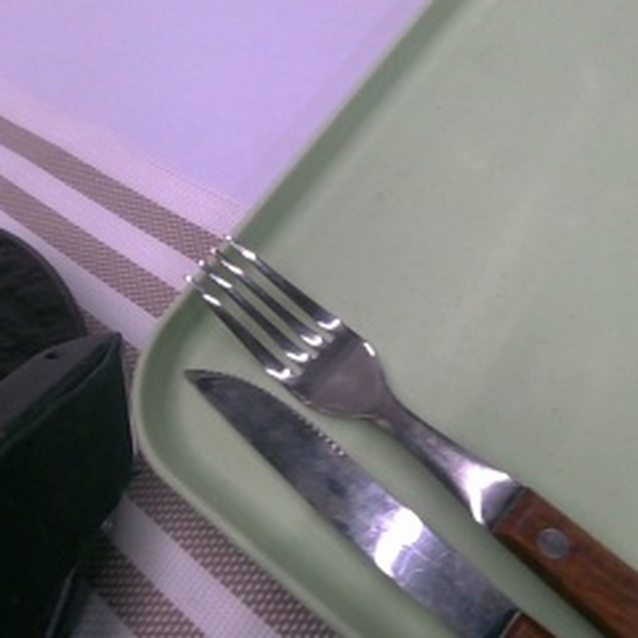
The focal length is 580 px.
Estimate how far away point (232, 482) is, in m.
0.154
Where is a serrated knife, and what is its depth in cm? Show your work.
Position in the image: (373, 519)
Opposite edges: (343, 533), (381, 489)
Size in the image = sqrt((381 - 343)^2 + (533 - 489)^2) = 58 px
Real size ≈ 1.4 cm
Distance = focal length * real size / size in the image = 580 * 1.4 / 58 = 14.0 cm
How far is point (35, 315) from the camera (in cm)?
17.3
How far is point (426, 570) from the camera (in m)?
0.133
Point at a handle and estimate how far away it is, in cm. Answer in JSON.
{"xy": [615, 596], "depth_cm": 11.5}
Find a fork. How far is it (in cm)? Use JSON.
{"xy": [317, 357], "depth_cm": 16.5}
